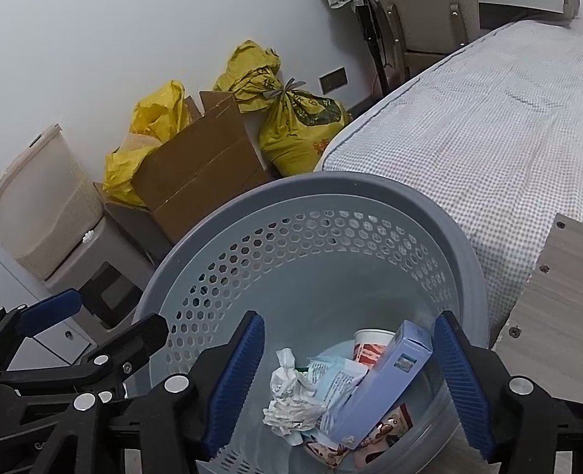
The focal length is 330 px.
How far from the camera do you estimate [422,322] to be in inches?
11.81

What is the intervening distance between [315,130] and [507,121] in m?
0.843

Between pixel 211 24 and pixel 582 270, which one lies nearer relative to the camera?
pixel 582 270

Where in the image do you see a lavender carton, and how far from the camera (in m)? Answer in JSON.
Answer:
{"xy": [384, 382], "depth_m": 0.286}

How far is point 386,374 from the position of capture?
28.4cm

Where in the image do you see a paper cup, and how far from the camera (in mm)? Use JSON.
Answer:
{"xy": [374, 344], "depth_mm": 368}

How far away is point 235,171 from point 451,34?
2.954 feet

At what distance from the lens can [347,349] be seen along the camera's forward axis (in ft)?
1.422

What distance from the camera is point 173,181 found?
919mm

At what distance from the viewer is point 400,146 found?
49.3cm

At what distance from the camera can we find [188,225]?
40.31 inches

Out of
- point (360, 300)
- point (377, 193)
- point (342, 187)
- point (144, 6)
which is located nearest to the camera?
point (377, 193)

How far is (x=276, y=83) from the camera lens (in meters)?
1.182

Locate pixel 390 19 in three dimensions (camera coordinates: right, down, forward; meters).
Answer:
(0.345, -0.853, 1.054)

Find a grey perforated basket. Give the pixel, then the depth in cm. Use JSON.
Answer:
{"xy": [304, 184], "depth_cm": 29.8}

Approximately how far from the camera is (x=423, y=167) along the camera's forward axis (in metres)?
0.444

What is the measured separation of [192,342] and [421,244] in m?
0.226

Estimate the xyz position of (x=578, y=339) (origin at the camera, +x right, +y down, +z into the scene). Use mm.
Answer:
(175, 65, 142)

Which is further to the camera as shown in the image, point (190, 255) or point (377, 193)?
point (190, 255)

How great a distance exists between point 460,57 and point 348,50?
0.914 meters
